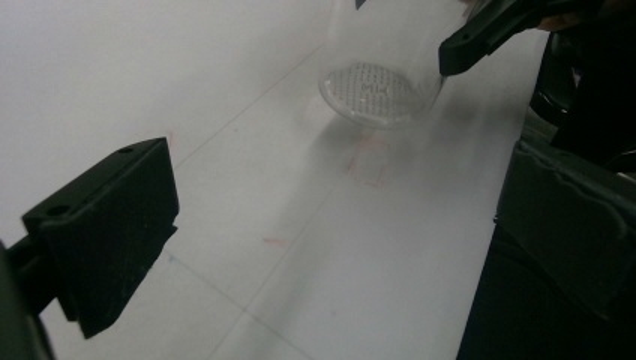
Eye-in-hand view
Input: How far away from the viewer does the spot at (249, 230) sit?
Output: 19.7 centimetres
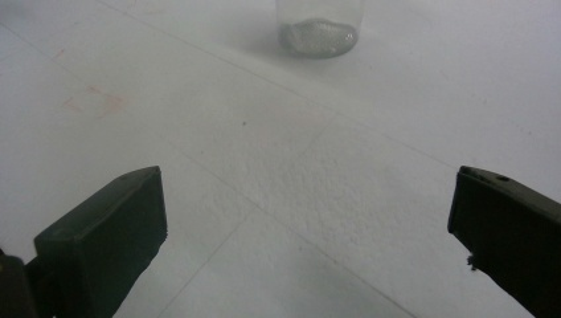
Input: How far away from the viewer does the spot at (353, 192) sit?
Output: 17.3 centimetres
